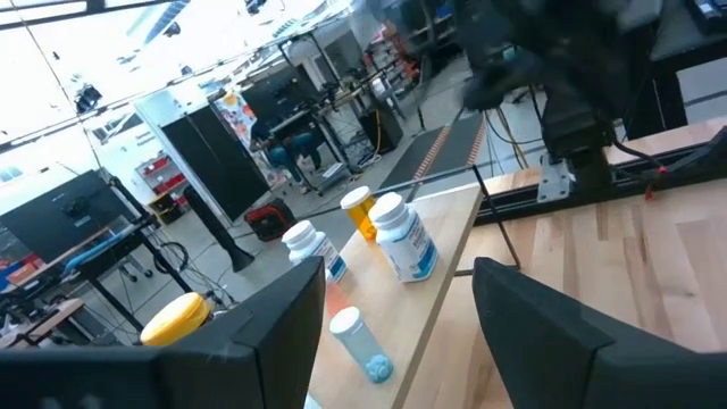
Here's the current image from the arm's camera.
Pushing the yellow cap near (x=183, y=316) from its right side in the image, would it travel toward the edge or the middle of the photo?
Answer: the edge
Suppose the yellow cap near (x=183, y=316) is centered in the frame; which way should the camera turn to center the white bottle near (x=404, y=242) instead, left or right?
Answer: right
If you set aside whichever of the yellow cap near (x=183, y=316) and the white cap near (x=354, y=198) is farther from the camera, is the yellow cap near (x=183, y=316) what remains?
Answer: yes
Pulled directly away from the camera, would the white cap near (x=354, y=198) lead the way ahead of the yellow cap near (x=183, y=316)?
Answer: yes
